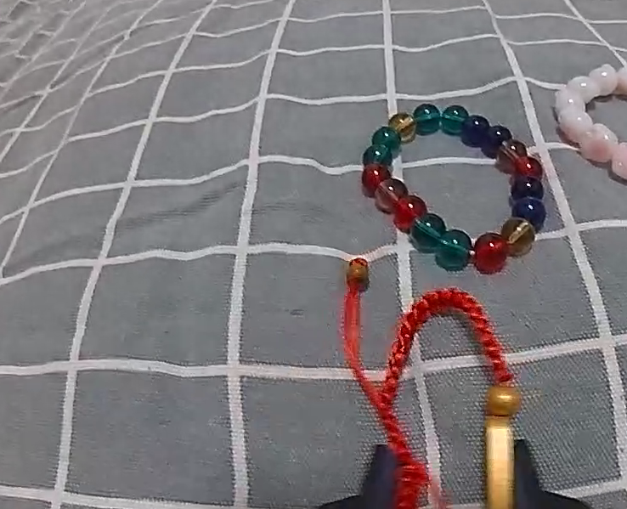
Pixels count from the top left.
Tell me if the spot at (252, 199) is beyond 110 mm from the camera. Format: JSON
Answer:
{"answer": true}
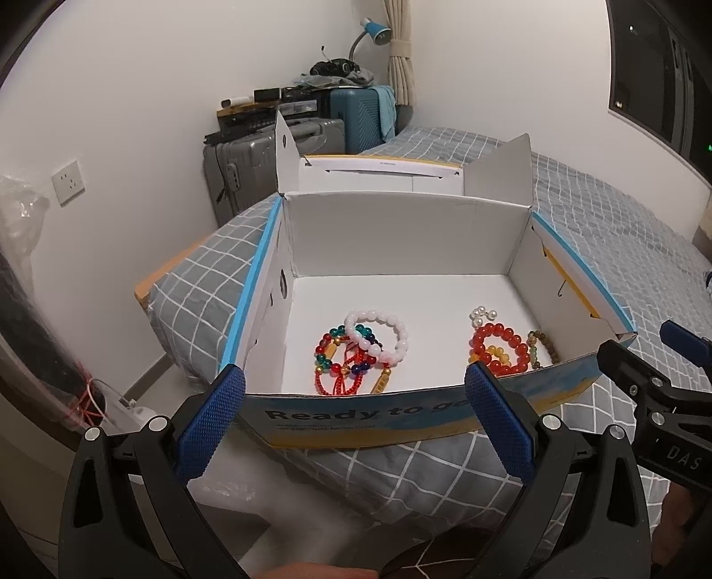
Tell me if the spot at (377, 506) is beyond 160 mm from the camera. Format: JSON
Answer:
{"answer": true}
